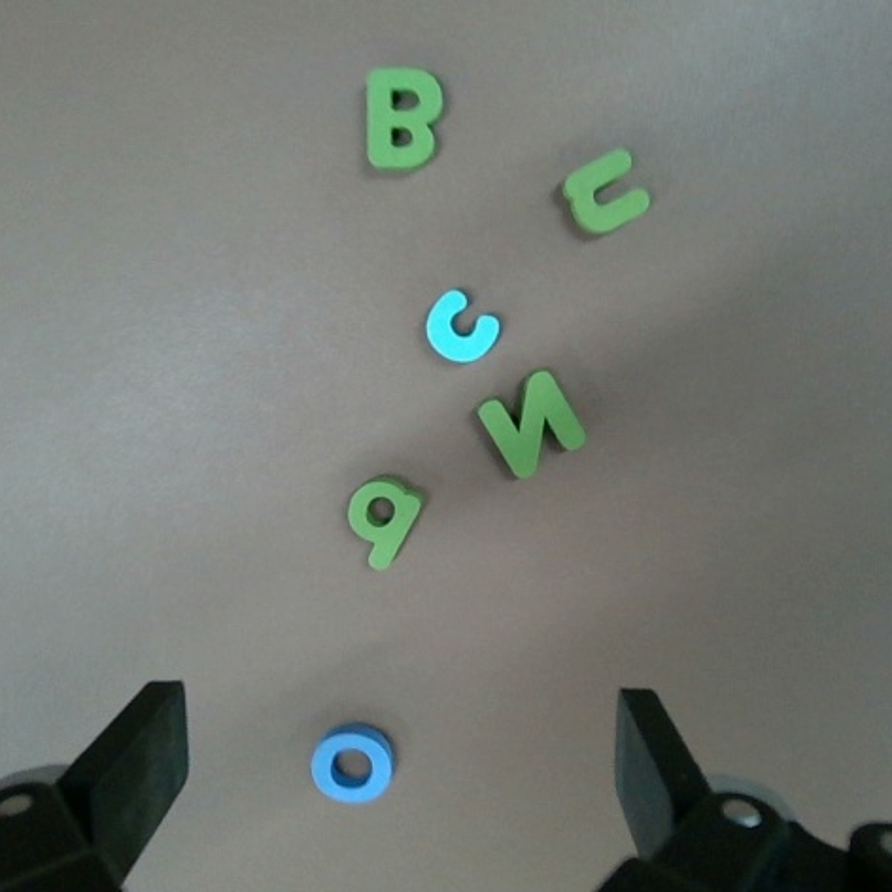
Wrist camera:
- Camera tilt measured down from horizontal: 79 deg
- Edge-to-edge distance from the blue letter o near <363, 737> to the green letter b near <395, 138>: 21.3 centimetres
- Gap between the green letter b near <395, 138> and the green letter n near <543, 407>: 8.1 centimetres
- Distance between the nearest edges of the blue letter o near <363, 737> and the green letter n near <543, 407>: 12.1 centimetres
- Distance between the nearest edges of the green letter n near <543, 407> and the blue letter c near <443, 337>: 1.5 centimetres
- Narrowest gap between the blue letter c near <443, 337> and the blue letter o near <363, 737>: 15.2 centimetres
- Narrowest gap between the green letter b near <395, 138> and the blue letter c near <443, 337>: 4.2 centimetres
